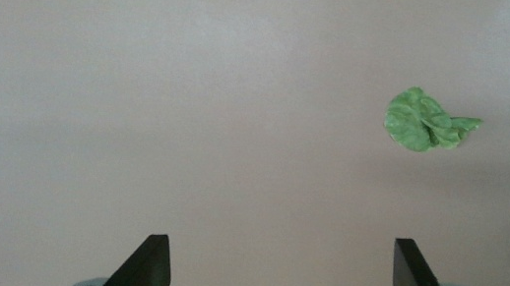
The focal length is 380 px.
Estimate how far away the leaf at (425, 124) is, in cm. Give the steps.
Physical size ≈ 12.0 cm
Edges: (389, 105), (460, 142)
Size in pixels = √((460 − 389)² + (142 − 105)²) = 80 px
Depth = focal length × physical size ÷ size in pixels = 380 × 12.0 ÷ 80 = 57.0 cm
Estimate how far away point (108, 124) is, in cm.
63.0
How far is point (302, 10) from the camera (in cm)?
58.1
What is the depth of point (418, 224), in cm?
60.4
